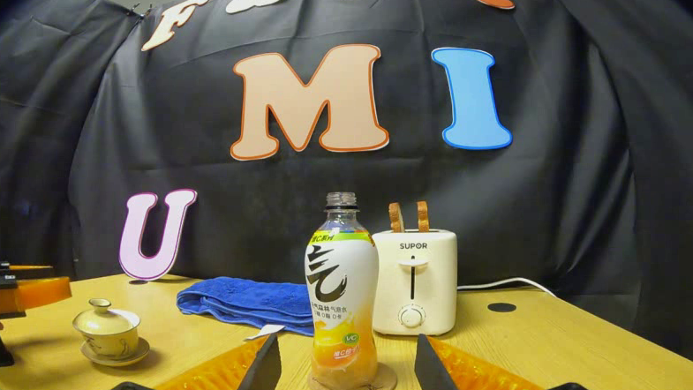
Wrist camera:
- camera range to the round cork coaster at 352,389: 8.1 inches
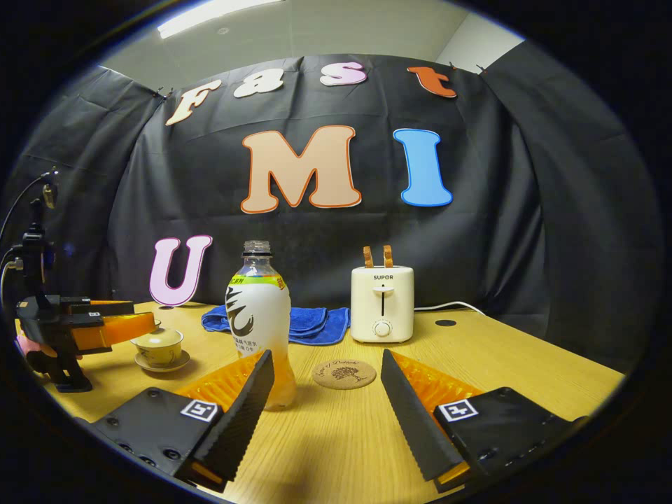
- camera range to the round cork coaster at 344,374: 10.9 inches
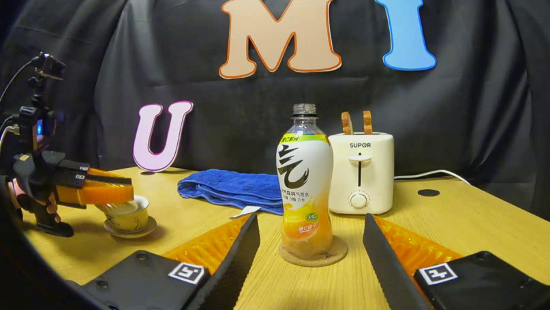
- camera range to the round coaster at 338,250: 10.2 inches
